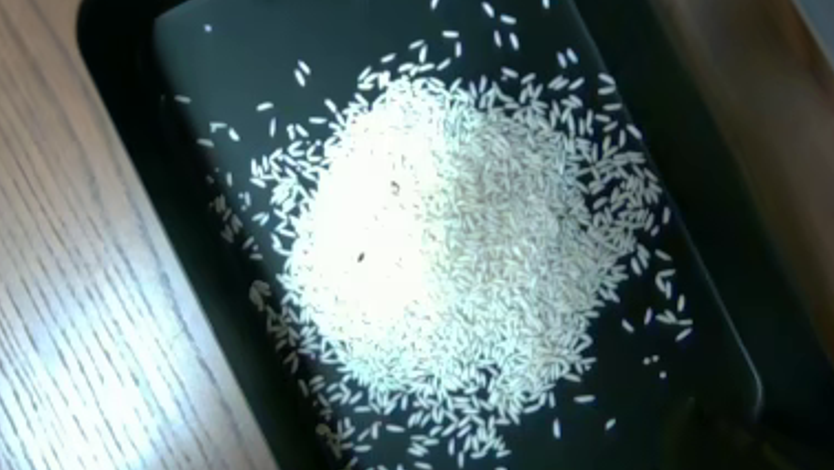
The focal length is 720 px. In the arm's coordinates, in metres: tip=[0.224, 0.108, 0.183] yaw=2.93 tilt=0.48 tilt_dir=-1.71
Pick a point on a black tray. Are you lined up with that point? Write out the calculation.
Black tray: pixel (206, 9)
Where the gripper would land: (335, 282)
Error right in the image ≈ -0.054 m
Error up in the image ≈ 0.108 m
Image right, in the arm's axes = (cos(yaw), sin(yaw)) = (cos(2.93), sin(2.93)) = (-0.978, 0.210)
Image up, in the arm's axes = (-sin(yaw), cos(yaw)) = (-0.210, -0.978)
Move = error right · image right + error up · image up = -0.054 · (-0.978, 0.210) + 0.108 · (-0.210, -0.978) = (0.030, -0.117) m
Goal = tip + move = (0.224, 0.108) + (0.030, -0.117) = (0.254, -0.009) m
Distance to move = √(0.030² + (-0.117)²) = 0.121 m
Lined up (within 0.02 m)? 0.121 ≥ 0.02, so no
